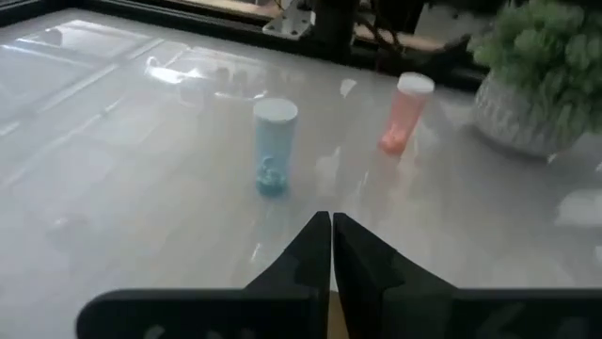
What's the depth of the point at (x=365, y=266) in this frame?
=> 0.067 meters.
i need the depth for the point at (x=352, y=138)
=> 0.248 meters.
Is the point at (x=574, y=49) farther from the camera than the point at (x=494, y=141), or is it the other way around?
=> The point at (x=494, y=141).
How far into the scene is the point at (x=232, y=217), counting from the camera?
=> 0.178 meters.
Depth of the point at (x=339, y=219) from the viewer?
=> 0.097 meters.
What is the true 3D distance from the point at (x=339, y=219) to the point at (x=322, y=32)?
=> 0.317 meters.
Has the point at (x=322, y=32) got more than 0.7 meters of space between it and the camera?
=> No.
